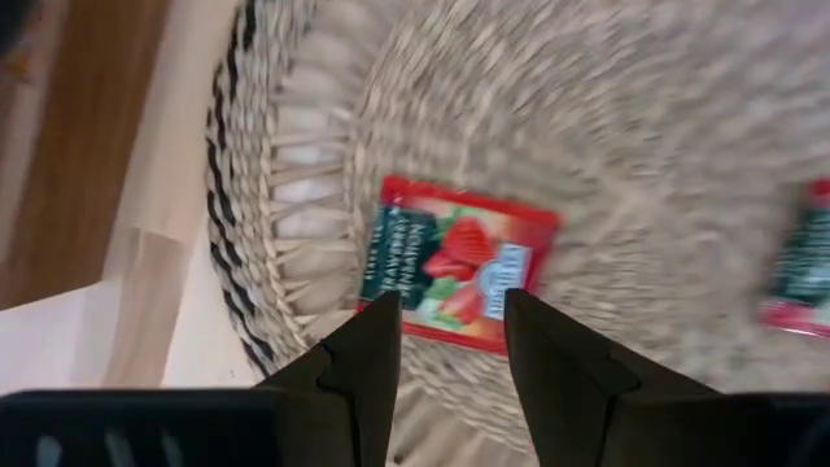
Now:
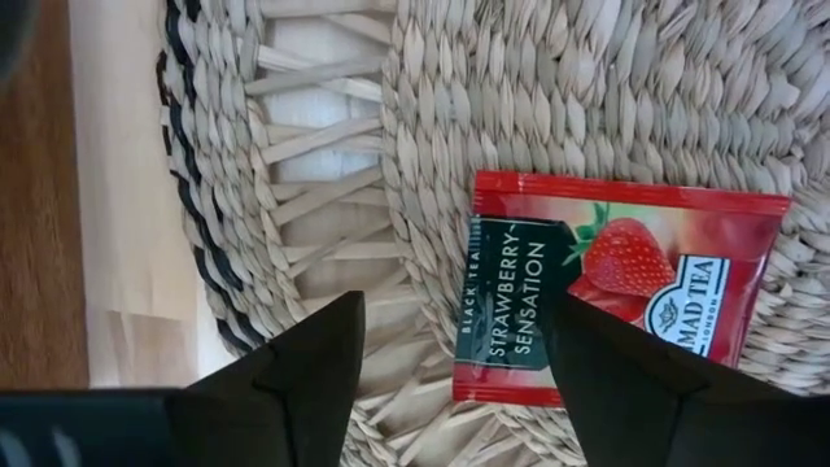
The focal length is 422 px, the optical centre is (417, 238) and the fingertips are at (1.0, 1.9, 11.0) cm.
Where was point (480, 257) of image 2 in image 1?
[383, 229]
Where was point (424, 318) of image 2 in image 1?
[352, 264]
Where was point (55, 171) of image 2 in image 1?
[130, 123]
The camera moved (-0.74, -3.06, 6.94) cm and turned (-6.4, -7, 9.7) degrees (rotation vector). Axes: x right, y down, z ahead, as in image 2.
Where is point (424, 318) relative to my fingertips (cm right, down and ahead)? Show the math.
Same point in image 1: (352, 264)
Lens distortion: small
With the camera's turn undone = (352, 264) rotated by (6.4, 7, -9.7) degrees = (405, 223)
Shift in y = 223 - 318 = -95 px
Pixels from centre = 223 - 238 = -15 px
Depth = (focal length · move down - pixels from centre · move ahead) / shift = (422 · (-3.06) - (-15) · 6.94) / (-95) = (-1291.32 - (-104.1)) / (-95) = -1187.22 / (-95) = 12.5 cm
Right of the camera = (x - centre x) · depth / focal length = (424 - 417) · 12.5 / 422 = 0.2 cm
Down from the camera = (y - centre y) · depth / focal length = (318 - 238) · 12.5 / 422 = 2.4 cm
Offset = (right, down, depth) - fingertips = (0.2, 2.4, 12.5) - (1.0, 1.9, 11.0) = (-0.8, 0.5, 1.5) cm
Is that point where the fingertips would close? maybe
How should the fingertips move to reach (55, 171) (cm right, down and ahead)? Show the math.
Same point in image 1: (130, 123)
Lens distortion: small
With the camera's turn undone = (130, 123) rotated by (6.4, 7, -9.7) degrees = (175, 126)
Shift in x = 175 - 55 = 120 px
Pixels from centre = 175 - 417 = -242 px
Depth = (focal length · move right - pixels from centre · move ahead) / shift = (422 · (-0.74) - (-242) · 6.94) / 120 = (-312.28 - (-1679.48)) / 120 = 1367.2 / 120 = 11.4 cm
Right of the camera = (x - centre x) · depth / focal length = (55 - 417) · 11.4 / 422 = -9.8 cm
Down from the camera = (y - centre y) · depth / focal length = (171 - 238) · 11.4 / 422 = -1.8 cm
Offset = (right, down, depth) - fingertips = (-9.8, -1.8, 11.4) - (1.0, 1.9, 11.0) = (-10.8, -3.7, 0.4) cm
Is that point where the fingertips would close? no
